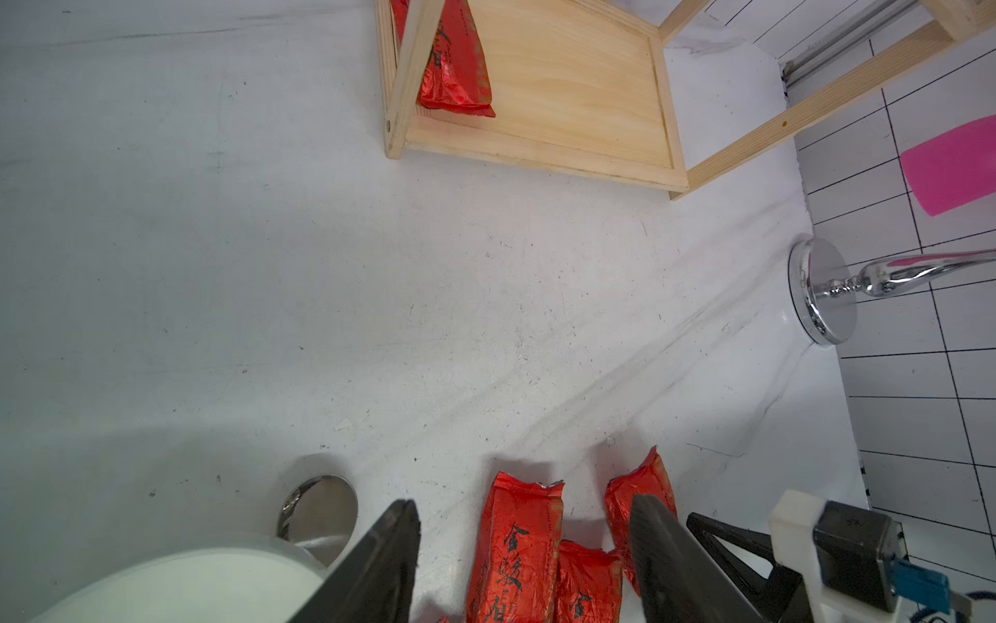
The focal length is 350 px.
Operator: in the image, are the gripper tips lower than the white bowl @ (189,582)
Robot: No.
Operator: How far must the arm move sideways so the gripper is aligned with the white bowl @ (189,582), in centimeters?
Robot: From here, 12.0 cm to the left.
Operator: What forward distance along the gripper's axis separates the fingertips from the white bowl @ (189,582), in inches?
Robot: 0.4 in more.
